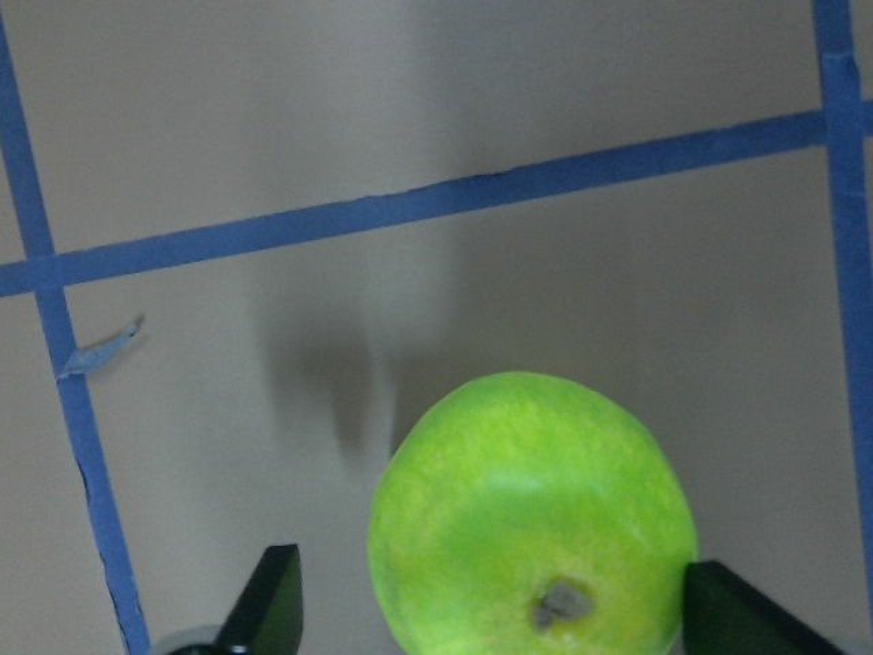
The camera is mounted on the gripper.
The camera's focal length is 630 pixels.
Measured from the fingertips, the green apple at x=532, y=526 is 4 cm away.
